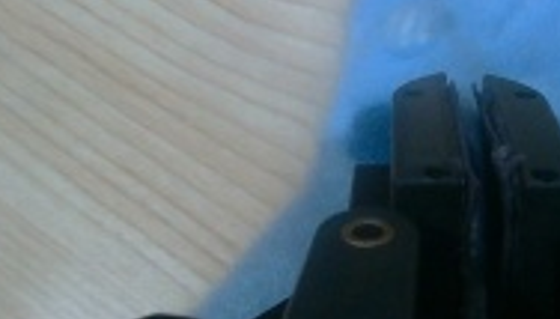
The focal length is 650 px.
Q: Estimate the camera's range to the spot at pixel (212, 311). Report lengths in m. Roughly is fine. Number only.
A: 0.13
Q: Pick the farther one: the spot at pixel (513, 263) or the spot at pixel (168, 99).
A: spot at pixel (168, 99)
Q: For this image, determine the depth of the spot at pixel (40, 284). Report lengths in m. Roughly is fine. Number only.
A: 0.15
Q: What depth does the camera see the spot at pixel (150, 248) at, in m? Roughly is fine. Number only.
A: 0.15
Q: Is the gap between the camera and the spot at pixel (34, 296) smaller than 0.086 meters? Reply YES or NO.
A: NO
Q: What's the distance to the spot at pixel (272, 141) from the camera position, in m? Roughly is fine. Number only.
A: 0.15
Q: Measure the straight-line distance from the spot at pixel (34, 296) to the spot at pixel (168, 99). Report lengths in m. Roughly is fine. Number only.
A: 0.05
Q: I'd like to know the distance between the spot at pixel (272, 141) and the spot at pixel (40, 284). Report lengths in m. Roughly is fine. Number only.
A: 0.06
